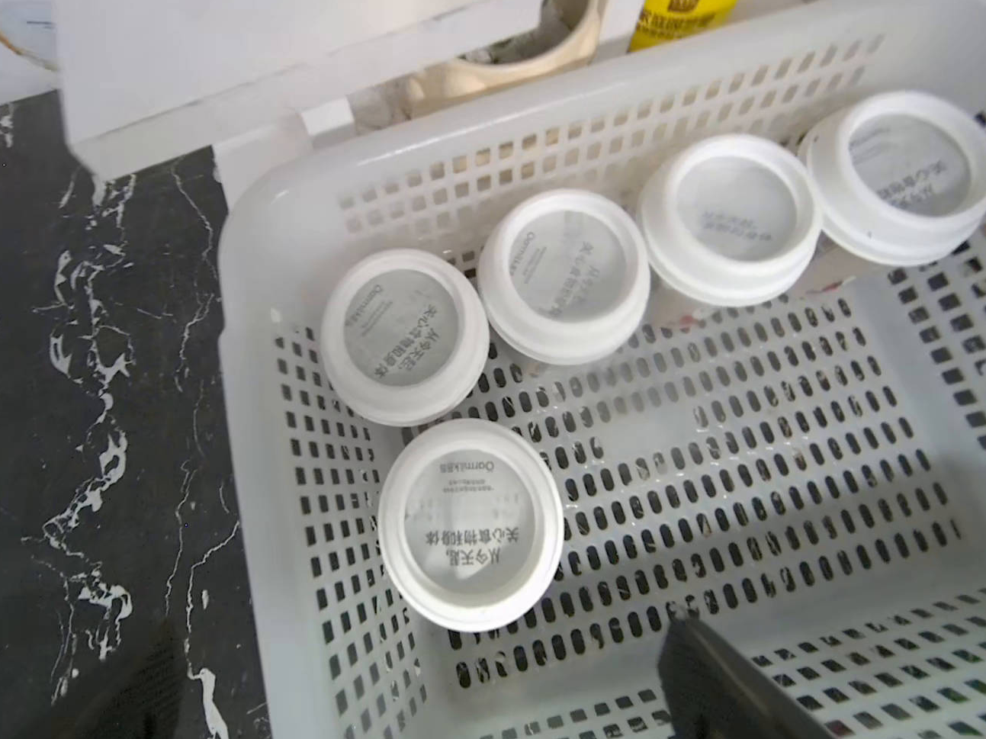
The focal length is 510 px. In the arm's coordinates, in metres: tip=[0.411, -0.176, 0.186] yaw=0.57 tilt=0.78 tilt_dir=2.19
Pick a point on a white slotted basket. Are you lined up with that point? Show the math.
White slotted basket: pixel (871, 472)
Where the gripper would land if it went straight down: (440, 592)
Offset right in the image ≈ 0.211 m
Offset up in the image ≈ 0.044 m
Image right, in the arm's axes = (cos(yaw), sin(yaw)) = (cos(0.57), sin(0.57)) = (0.842, 0.540)
Image up, in the arm's axes = (-sin(yaw), cos(yaw)) = (-0.540, 0.842)
Move = offset right × image right + offset up × image up = 0.211 × (0.842, 0.540) + 0.044 × (-0.540, 0.842) = (0.154, 0.151) m
Target = tip + move = (0.411, -0.176) + (0.154, 0.151) = (0.565, -0.025) m
Distance to move = √(0.154² + 0.151²) = 0.216 m
Lined up (within 0.02 m)? 0.216 ≥ 0.02, so no
